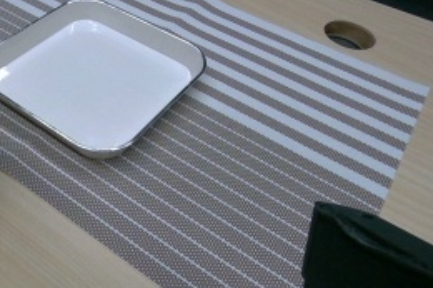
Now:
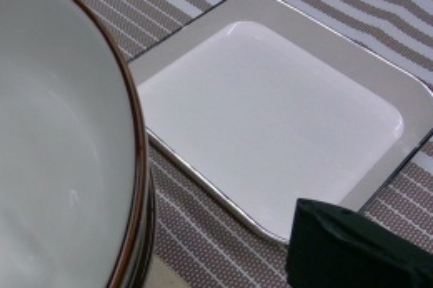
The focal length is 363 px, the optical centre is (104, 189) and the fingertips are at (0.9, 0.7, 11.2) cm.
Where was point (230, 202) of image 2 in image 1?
[63, 135]
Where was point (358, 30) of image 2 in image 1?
[166, 20]
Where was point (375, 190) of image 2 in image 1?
[161, 114]
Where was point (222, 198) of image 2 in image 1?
[58, 134]
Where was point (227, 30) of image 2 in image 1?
[70, 27]
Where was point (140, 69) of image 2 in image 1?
out of view
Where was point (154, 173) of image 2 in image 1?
[4, 122]
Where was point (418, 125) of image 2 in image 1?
[194, 73]
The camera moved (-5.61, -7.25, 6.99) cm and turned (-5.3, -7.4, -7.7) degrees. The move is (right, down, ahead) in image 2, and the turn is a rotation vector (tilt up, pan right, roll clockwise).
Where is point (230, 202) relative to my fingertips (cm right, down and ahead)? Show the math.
In image 1: (63, 135)
Lens distortion: small
Corrected for the turn = (63, 135) rotated by (5.3, 7.4, 7.7) degrees = (120, 99)
Disparity in x = 120 - 230 = -110 px
Pixels from centre = 120 - 104 = 16 px
Depth = (focal length · move right - pixels from centre · move ahead) / disparity = (363 · (-5.61) - 16 · 6.99) / (-110) = (-2036.43 - 111.84) / (-110) = -2148.27 / (-110) = 19.5 cm
Right of the camera = (x - centre x) · depth / focal length = (230 - 104) · 19.5 / 363 = 6.8 cm
Down from the camera = (y - centre y) · depth / focal length = (202 - 189) · 19.5 / 363 = 0.7 cm
From the fingertips = (right, down, depth) - fingertips = (6.8, 0.7, 19.5) - (0.9, 0.7, 11.2) = (5.9, 0.0, 8.3) cm
Is that point where the fingertips would close? no
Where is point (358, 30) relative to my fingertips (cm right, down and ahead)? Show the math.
In image 1: (166, 20)
Lens distortion: small
Corrected for the turn = (166, 20) rotated by (5.3, 7.4, 7.7) degrees = (247, -16)
Disparity in x = 247 - 358 = -111 px
Pixels from centre = 247 - 104 = 143 px
Depth = (focal length · move right - pixels from centre · move ahead) / disparity = (363 · (-5.61) - 143 · 6.99) / (-111) = (-2036.43 - 999.57) / (-111) = -3036 / (-111) = 27.4 cm
Right of the camera ≈ 19.4 cm
Down from the camera ≈ -12.1 cm
From the fingertips = (right, down, depth) - fingertips = (19.4, -12.1, 27.4) - (0.9, 0.7, 11.2) = (18.5, -12.8, 16.2) cm
Is that point where the fingertips would close? no
